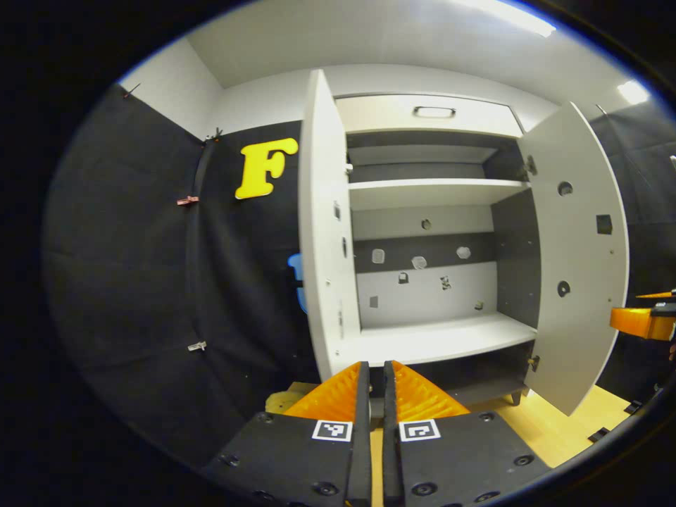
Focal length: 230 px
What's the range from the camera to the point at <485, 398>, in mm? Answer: 401
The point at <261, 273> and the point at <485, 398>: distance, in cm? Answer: 93.3
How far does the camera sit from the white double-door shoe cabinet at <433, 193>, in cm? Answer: 51.2
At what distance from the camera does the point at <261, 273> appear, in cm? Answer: 88.6
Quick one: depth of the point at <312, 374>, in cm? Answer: 87.2
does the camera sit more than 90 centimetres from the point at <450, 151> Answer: nope
